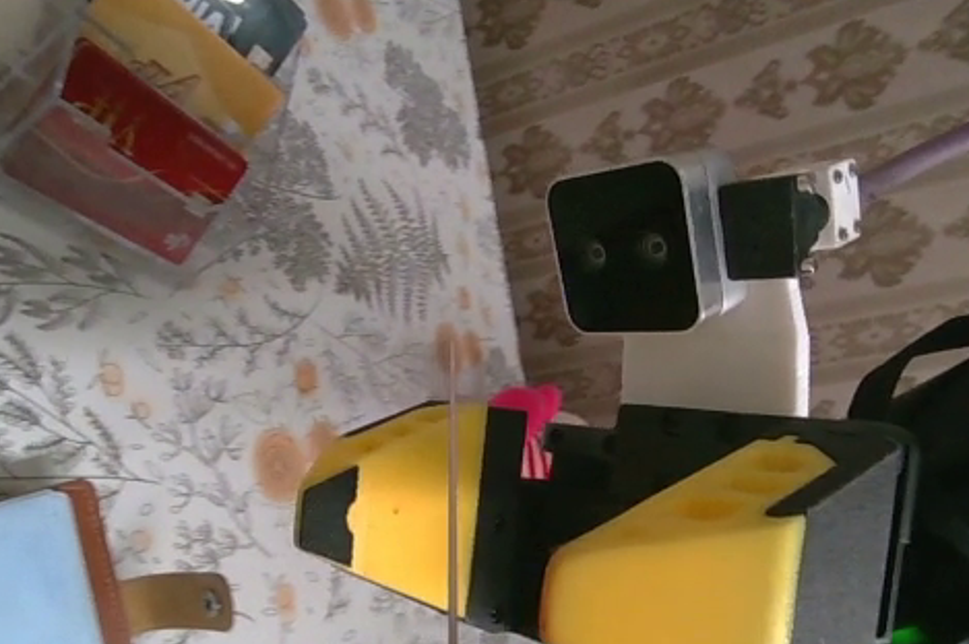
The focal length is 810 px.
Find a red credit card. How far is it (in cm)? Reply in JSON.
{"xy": [155, 133], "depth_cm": 30.7}
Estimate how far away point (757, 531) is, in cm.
11.8
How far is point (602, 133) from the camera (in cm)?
72.2
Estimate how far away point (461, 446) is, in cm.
21.0
